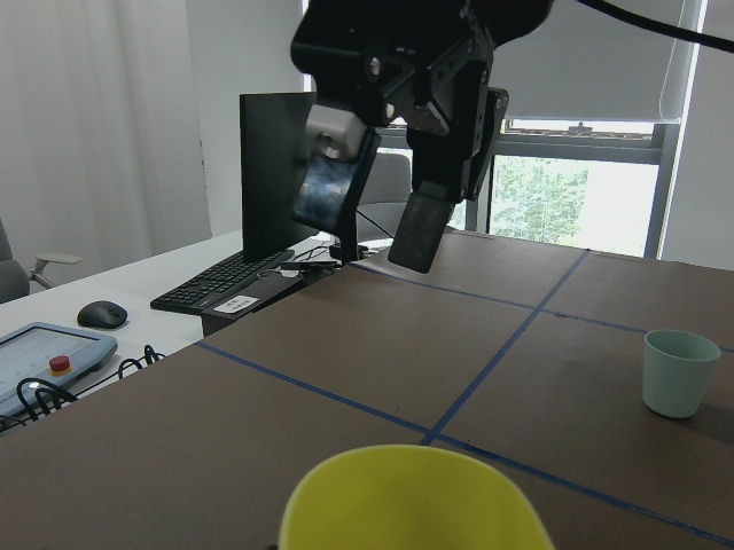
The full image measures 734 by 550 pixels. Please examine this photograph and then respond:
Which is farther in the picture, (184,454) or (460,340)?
(460,340)

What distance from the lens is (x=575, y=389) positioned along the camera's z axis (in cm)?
67.9

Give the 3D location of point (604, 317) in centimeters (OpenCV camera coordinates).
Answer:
(39.0, 6.7, 87.3)

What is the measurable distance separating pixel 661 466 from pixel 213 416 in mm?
489

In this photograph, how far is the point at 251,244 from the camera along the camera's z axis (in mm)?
1031

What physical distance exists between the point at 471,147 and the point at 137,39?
2.36m

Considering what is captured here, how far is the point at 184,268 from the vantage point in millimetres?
1420

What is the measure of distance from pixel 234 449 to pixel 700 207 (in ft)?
6.54

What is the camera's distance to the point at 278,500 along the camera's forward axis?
0.51 m

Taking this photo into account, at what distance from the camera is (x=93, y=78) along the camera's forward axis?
2335 millimetres

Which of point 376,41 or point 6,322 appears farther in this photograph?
point 6,322

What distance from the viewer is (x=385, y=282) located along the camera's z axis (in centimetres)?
102.3

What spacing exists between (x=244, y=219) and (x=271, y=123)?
18.8 cm

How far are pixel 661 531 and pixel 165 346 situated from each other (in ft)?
2.76

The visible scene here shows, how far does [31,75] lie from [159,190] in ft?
2.31

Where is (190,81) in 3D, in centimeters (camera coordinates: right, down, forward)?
(-72.2, -80.2, 218.3)

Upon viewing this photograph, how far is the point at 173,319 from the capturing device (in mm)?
1122

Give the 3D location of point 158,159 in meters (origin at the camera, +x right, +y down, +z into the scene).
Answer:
(-0.934, -0.528, 2.390)

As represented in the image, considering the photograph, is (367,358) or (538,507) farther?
(367,358)

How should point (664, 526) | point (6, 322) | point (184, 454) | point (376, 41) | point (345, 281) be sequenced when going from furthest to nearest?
point (6, 322), point (345, 281), point (184, 454), point (664, 526), point (376, 41)

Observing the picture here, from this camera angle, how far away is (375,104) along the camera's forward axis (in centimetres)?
26.8

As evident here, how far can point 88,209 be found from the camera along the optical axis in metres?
2.59

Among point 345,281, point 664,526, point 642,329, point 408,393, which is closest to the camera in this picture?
point 664,526
